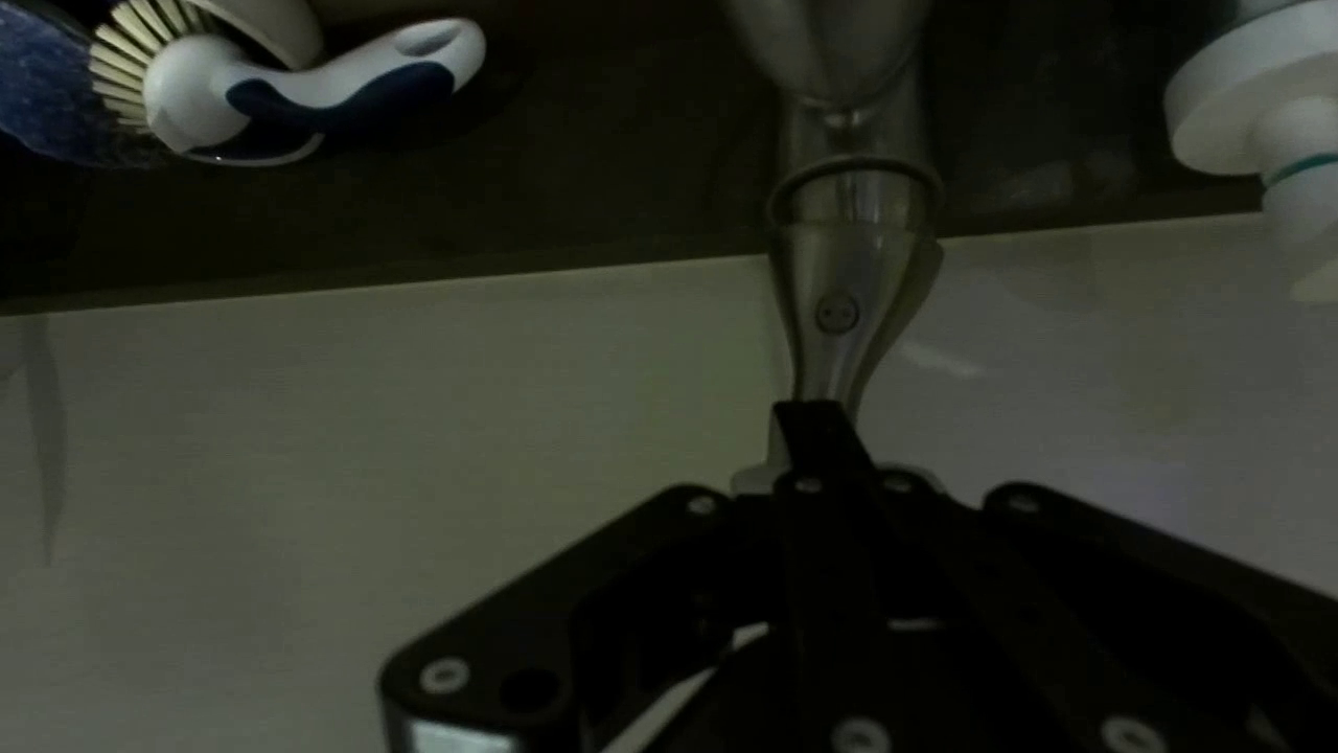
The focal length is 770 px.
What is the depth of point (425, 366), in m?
0.367
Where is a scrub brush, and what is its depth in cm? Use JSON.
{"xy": [183, 90], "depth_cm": 31.3}
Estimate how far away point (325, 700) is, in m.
0.331
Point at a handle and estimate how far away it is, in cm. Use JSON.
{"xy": [411, 66], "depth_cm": 31.5}
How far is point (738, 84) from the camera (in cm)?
34.3
